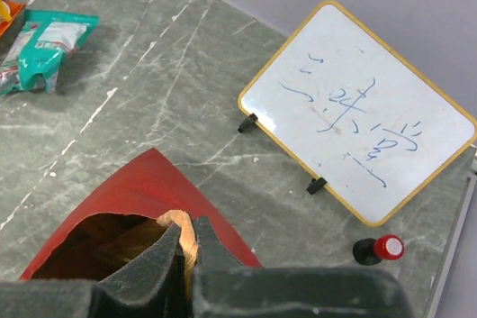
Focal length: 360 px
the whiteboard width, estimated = 20.9 cm
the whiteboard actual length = 29.6 cm
